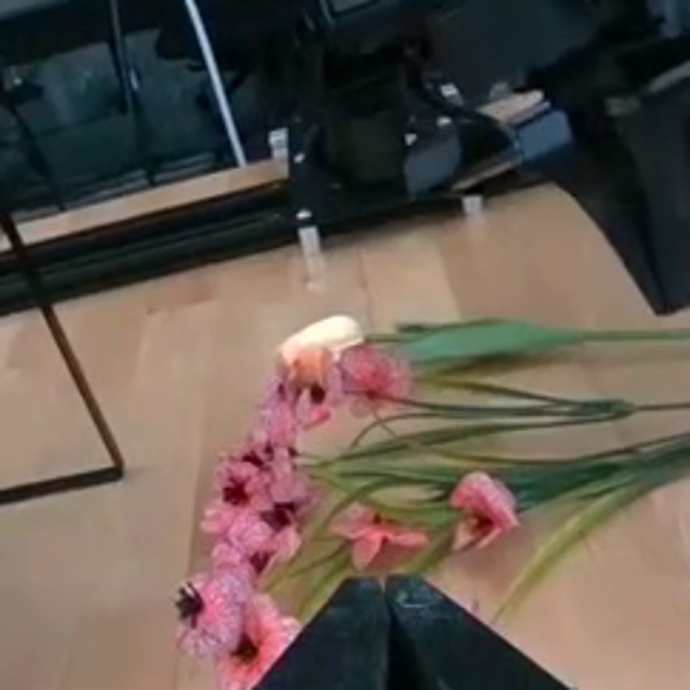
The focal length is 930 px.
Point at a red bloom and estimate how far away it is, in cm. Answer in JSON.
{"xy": [377, 372], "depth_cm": 40.0}
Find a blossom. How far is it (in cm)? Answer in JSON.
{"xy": [255, 637], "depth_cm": 30.7}
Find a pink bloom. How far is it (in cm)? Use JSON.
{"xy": [483, 500], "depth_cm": 34.1}
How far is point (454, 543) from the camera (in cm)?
35.5
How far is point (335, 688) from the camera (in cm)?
7.6
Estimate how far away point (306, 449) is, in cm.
43.8
